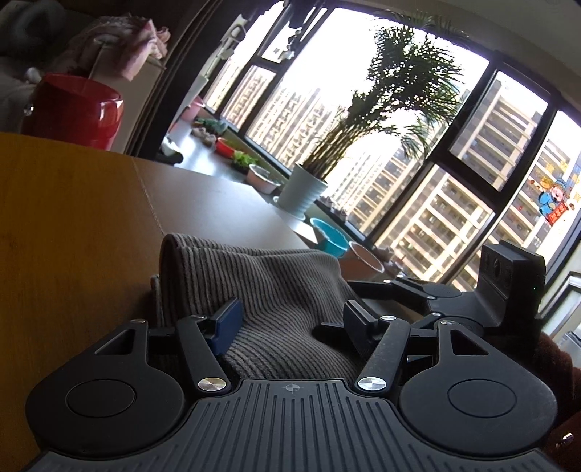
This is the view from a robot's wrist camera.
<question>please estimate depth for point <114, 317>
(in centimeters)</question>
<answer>15.1cm.</answer>
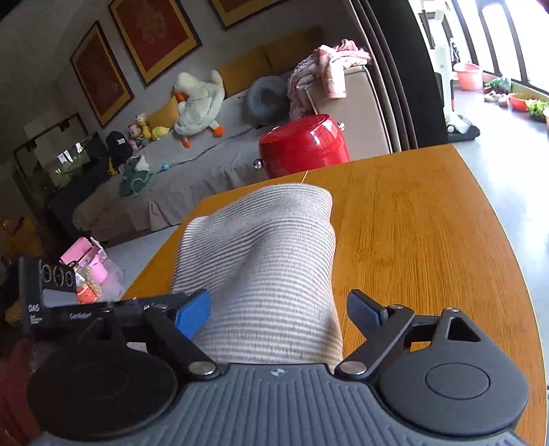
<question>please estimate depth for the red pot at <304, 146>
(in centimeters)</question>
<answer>64.1cm.</answer>
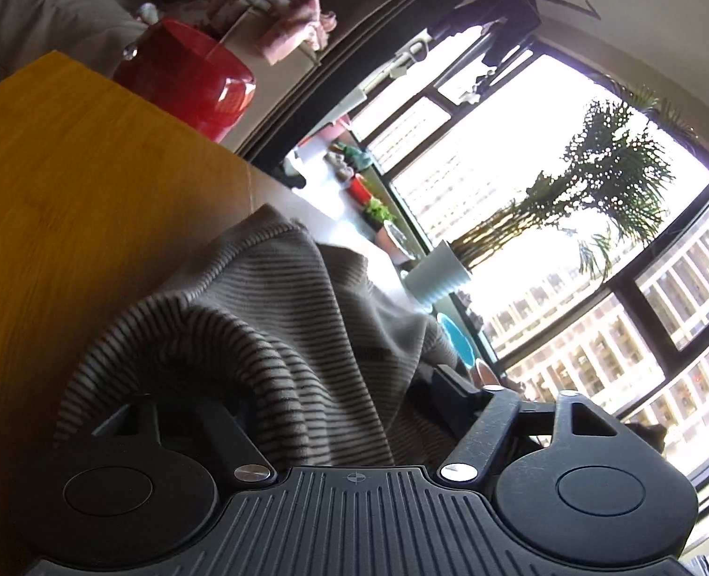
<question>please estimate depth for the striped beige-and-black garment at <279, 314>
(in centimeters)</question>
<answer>15.1cm.</answer>
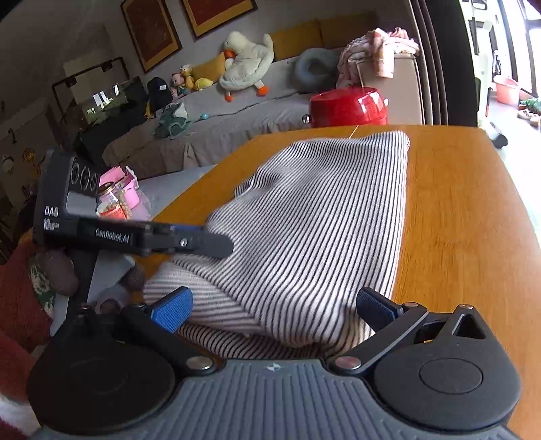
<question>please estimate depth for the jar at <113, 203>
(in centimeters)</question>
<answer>72.9cm.</answer>
